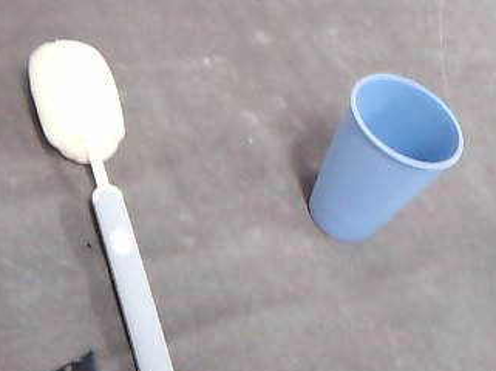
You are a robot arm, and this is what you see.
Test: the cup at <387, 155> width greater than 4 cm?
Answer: Yes
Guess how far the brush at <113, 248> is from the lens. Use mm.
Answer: 430
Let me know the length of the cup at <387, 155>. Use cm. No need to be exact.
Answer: 12
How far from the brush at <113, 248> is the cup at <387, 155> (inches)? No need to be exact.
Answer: 7
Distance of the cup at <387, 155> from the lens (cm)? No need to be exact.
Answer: 43
